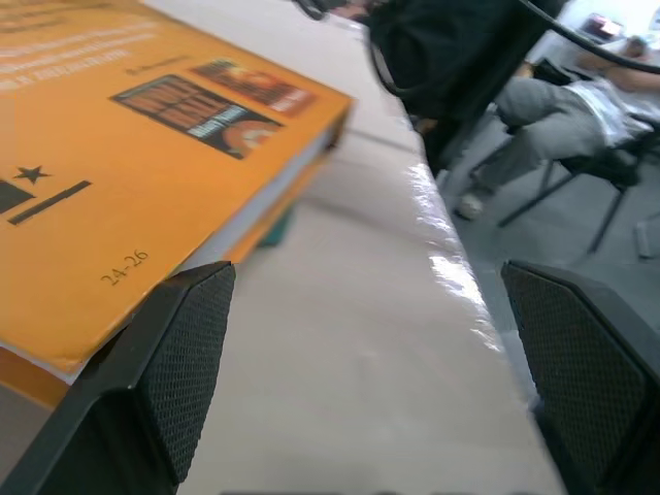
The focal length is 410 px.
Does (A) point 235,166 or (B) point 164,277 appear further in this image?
(A) point 235,166

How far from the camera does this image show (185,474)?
6.9cm

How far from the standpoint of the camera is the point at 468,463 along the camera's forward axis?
13.4 centimetres

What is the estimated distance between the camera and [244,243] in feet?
0.444

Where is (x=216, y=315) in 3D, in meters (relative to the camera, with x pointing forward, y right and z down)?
(0.092, -0.026, 0.015)

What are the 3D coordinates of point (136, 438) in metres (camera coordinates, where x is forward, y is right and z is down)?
(0.060, -0.029, 0.028)

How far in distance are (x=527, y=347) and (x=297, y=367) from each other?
0.077 meters

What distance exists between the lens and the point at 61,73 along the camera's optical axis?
5.27 inches

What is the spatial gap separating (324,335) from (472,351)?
68 millimetres

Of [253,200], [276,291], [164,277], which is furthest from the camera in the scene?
[276,291]

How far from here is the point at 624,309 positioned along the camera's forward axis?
0.225ft

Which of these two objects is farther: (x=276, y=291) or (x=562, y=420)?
(x=276, y=291)

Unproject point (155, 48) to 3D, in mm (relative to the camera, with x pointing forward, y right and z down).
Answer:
(167, -73, -83)

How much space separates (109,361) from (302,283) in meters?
0.113

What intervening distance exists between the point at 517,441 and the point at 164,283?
0.135 metres

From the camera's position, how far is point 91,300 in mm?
78

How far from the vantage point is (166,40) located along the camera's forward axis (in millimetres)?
175

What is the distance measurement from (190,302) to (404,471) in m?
0.090

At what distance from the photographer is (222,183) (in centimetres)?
12.1

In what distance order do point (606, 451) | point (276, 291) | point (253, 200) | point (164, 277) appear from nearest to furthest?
point (606, 451), point (164, 277), point (253, 200), point (276, 291)

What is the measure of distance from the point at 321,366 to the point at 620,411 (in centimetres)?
9.6

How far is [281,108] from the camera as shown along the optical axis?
16.5 centimetres

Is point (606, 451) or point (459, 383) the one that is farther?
point (459, 383)
